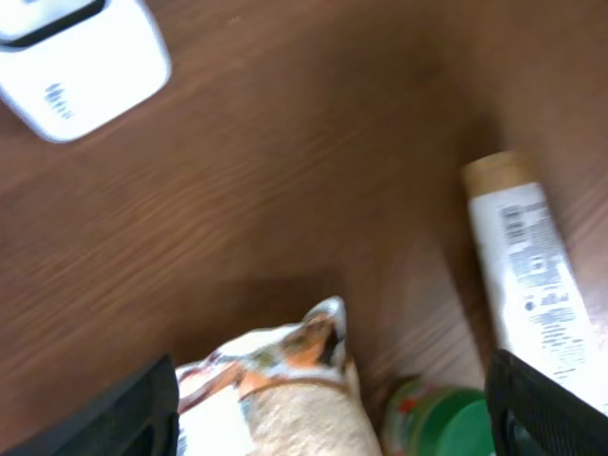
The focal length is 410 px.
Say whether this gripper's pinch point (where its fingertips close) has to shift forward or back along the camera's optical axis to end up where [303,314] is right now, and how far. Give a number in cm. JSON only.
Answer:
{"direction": "forward", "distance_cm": 18.8}

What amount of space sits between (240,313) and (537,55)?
34.6cm

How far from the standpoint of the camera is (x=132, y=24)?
9.78 inches

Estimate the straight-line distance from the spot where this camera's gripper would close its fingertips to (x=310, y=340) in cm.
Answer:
16.3

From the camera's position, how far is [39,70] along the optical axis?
234 mm

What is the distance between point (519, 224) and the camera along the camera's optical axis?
27.5 centimetres

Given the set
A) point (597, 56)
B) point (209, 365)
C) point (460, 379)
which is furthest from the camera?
point (597, 56)

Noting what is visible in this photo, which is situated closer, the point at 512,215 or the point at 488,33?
the point at 512,215

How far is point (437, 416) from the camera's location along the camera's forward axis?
0.683ft

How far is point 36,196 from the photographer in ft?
0.91

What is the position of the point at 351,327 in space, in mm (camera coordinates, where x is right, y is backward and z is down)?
(33, -285, 69)

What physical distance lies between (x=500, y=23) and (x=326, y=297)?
29.8cm

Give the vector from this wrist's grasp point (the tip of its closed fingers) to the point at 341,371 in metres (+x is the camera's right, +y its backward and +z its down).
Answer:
(0.017, -0.158, 0.055)

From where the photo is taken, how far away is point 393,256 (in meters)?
0.30

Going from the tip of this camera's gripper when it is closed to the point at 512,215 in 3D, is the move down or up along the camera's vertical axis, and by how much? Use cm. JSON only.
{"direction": "up", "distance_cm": 4.2}

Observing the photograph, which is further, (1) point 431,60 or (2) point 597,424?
(1) point 431,60

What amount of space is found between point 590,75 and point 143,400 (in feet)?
1.47

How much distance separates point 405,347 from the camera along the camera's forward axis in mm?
286

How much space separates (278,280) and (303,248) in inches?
1.12

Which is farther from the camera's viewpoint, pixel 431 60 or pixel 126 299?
pixel 431 60

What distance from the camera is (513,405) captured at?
0.08m

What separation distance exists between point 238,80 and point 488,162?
7.80 inches

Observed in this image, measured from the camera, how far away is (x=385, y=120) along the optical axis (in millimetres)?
324

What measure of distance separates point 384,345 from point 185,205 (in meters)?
0.17

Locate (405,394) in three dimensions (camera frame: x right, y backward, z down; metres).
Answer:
(0.065, -0.255, 0.105)

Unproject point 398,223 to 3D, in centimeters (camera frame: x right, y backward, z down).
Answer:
(7.1, -30.6, -0.3)

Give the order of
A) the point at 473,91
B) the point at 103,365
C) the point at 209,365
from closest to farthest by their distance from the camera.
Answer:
1. the point at 209,365
2. the point at 103,365
3. the point at 473,91
